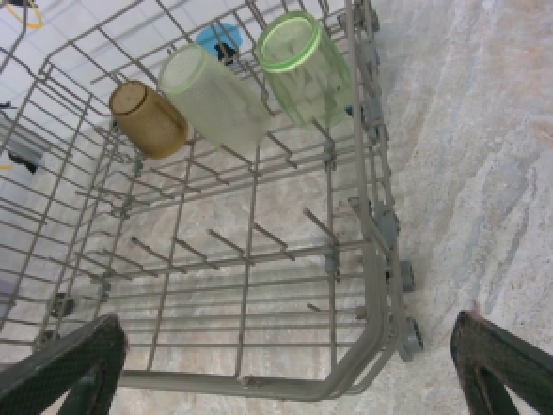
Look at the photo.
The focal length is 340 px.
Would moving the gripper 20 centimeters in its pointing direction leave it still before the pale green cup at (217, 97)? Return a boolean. true
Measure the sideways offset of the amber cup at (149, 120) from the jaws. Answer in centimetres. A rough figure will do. The arm's lateral step to align the jaws with the amber cup at (149, 120) is 16 centimeters left.
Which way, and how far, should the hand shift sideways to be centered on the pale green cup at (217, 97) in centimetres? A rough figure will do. Taken left-right from the claw, the pale green cup at (217, 97) is located 7 centimeters left.
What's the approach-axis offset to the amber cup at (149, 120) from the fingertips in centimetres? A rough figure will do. Ignoring sideways offset, the amber cup at (149, 120) is ahead of the fingertips along the gripper's pointing direction by 32 centimeters.
